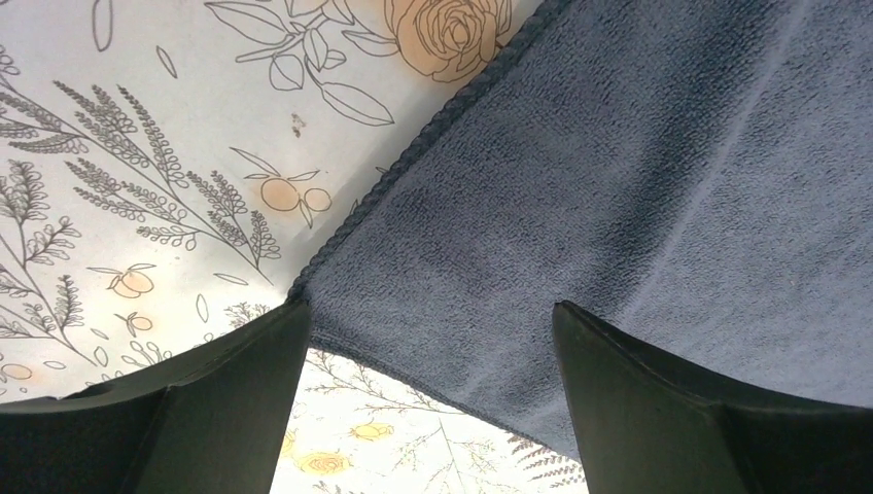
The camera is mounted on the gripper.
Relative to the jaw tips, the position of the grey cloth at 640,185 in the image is higher.
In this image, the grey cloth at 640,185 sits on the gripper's right.
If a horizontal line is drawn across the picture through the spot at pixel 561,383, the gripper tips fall above it.
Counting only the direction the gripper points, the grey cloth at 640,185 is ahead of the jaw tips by 2.6 cm.
